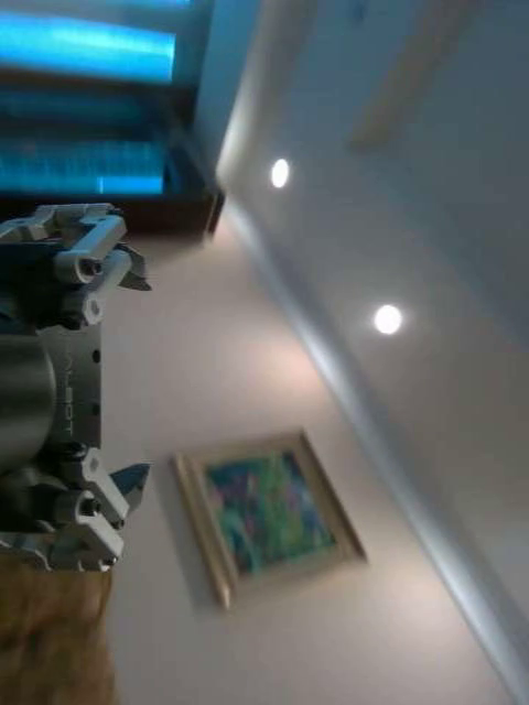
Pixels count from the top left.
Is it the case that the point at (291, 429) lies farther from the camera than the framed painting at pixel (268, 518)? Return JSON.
{"value": true}

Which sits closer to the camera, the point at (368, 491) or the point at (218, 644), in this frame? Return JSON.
{"value": "point at (218, 644)"}

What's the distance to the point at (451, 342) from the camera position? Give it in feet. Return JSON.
{"value_ft": 6.6}

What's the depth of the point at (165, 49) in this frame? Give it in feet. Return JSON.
{"value_ft": 10.9}

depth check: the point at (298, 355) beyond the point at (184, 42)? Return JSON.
{"value": false}

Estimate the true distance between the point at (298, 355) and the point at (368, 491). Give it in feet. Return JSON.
{"value_ft": 3.2}

